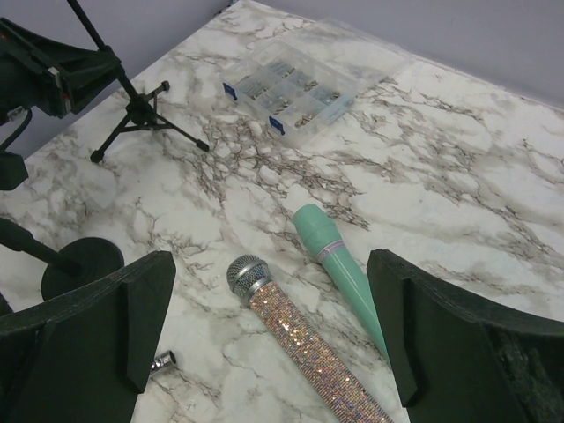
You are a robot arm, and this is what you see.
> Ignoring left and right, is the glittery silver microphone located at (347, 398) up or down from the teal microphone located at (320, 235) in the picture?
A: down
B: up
A
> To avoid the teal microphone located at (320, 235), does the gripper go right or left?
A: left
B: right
A
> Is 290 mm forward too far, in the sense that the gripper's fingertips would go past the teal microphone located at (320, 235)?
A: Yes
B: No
A
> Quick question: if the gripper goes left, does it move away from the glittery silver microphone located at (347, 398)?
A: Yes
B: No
A
